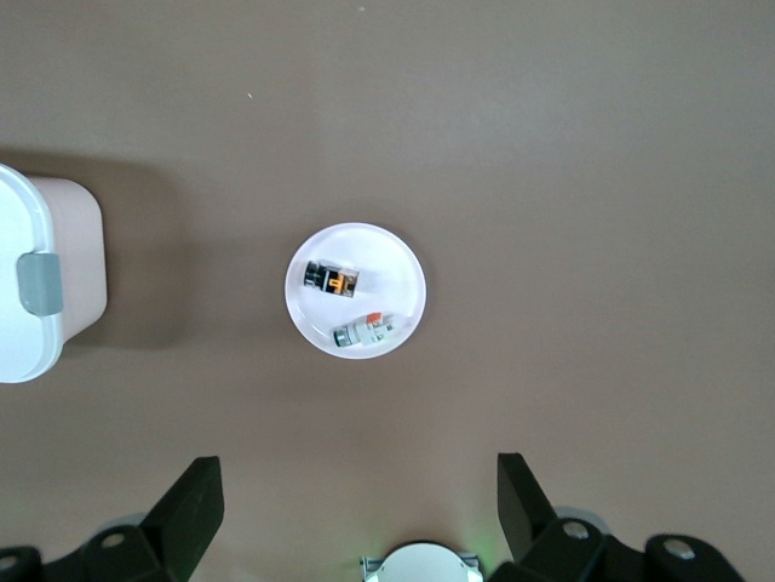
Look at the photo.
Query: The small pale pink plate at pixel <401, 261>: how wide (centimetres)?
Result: 18.7 cm
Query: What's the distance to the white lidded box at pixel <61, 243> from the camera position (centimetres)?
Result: 49.8 cm
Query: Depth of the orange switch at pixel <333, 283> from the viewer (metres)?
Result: 0.592 m
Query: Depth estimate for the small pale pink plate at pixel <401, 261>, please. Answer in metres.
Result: 0.614 m
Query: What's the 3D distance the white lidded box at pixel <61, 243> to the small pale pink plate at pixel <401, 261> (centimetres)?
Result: 38.6 cm
